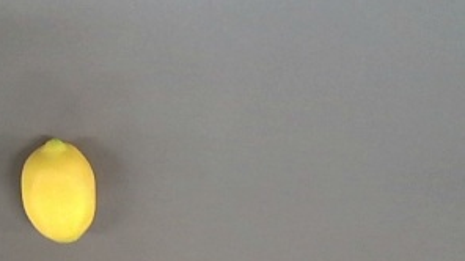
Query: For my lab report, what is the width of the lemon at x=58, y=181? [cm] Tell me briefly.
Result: Best guess: 6.1 cm.
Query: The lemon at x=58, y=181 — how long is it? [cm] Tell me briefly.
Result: Approximately 8.8 cm.
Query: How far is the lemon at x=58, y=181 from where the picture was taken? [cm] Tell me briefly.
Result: 50.3 cm.
